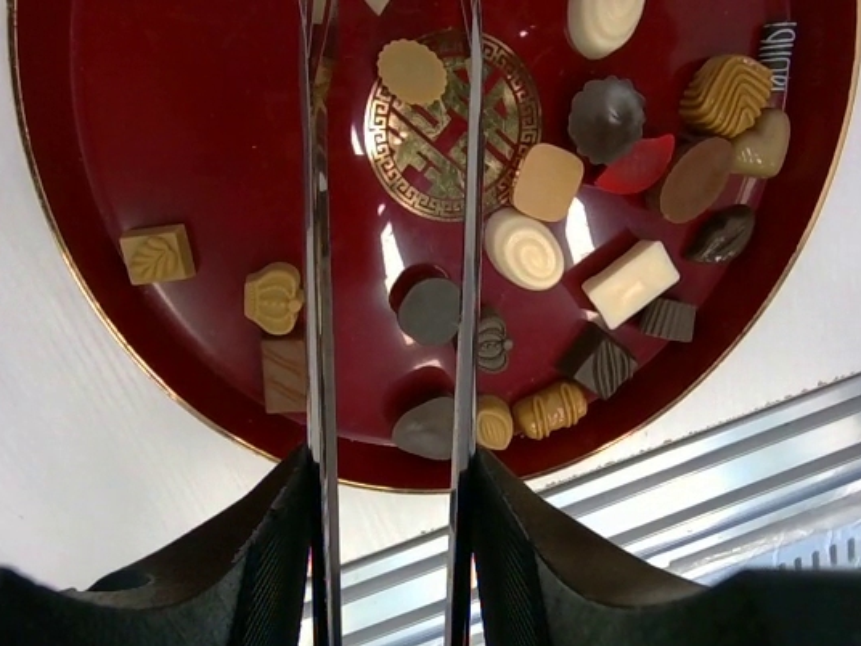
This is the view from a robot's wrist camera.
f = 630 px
If the round dark-red plate at (163,103) is the target, which direction of camera turn would correct the aim, right or left? Format: JSON

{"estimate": "left"}

Someone sees this photo reflected in a mirror. Which half, left or right, should they look at to find the part of the round dark-red plate at (163,103)? Format: JSON

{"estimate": "right"}

